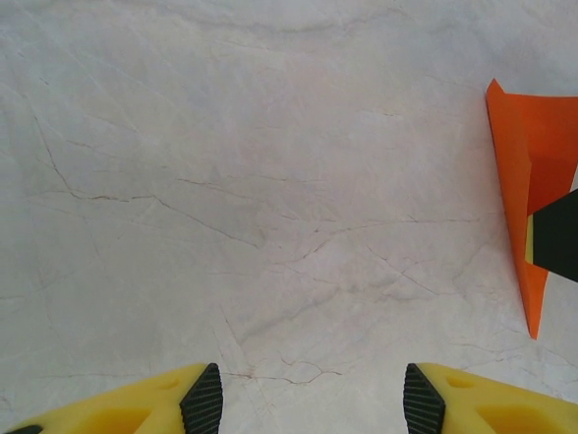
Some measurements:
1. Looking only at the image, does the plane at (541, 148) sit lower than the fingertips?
No.
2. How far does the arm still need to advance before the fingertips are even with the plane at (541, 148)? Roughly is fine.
Around 0.24 m forward.
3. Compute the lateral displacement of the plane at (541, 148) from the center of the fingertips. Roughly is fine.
0.19 m to the right to line up with the plane at (541, 148).
